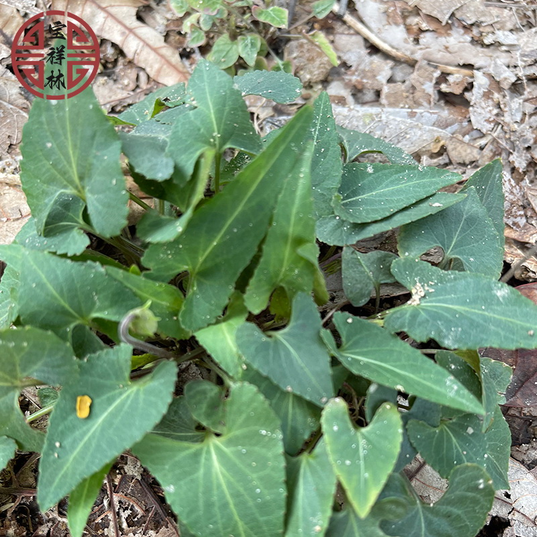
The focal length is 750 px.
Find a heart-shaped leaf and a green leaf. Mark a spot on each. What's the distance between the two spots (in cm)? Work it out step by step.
Heart-shaped leaf: at (102, 421), depth ~ 20.6 cm
Green leaf: at (227, 228), depth ~ 21.8 cm
Difference in the image plane ~ 6.3 cm
Depth difference = 21.8 - 20.6 = 1.2 cm
Straight-line distance = sqrt(difference in the image plane**2 + depth difference**2) = sqrt(6.3**2 + 1.2**2) = 6.4 cm
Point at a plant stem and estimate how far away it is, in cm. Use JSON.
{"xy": [217, 172], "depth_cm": 24.9}
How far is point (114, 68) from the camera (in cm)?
34.7
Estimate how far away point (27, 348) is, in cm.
20.8
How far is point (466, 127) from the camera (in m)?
0.329
